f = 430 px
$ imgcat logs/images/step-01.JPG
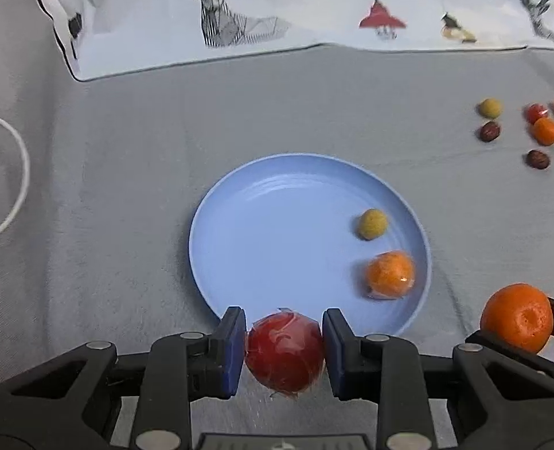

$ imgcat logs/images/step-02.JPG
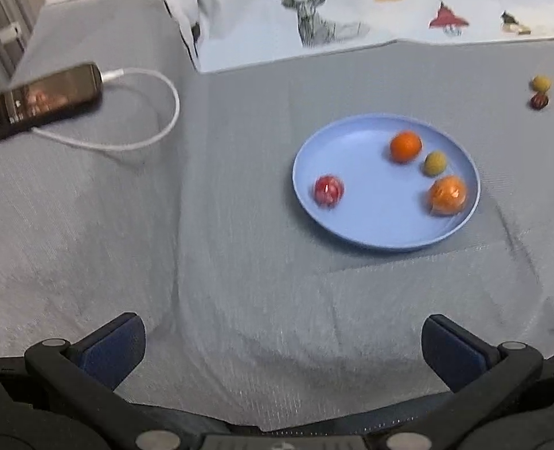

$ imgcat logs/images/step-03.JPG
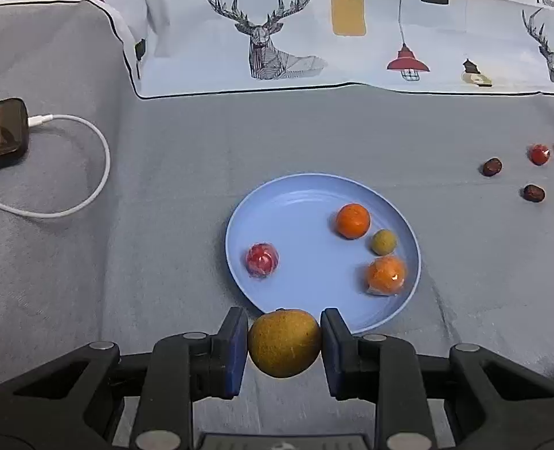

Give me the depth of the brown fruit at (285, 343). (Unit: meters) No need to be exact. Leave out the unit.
0.13
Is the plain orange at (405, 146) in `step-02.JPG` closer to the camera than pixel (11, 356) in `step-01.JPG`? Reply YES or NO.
NO
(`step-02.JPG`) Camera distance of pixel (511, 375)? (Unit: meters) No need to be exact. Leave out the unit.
0.08
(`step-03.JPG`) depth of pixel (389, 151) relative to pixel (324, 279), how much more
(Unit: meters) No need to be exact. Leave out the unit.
0.13
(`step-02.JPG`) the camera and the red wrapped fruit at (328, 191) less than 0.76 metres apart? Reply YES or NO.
YES
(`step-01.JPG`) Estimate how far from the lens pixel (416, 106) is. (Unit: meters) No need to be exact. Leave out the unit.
0.49
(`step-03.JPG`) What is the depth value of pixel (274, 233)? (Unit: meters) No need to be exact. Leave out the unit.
0.45
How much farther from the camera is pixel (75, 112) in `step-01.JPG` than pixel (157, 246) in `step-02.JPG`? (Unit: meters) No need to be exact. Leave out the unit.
0.08
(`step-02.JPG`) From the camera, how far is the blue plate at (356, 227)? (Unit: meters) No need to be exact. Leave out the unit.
0.42
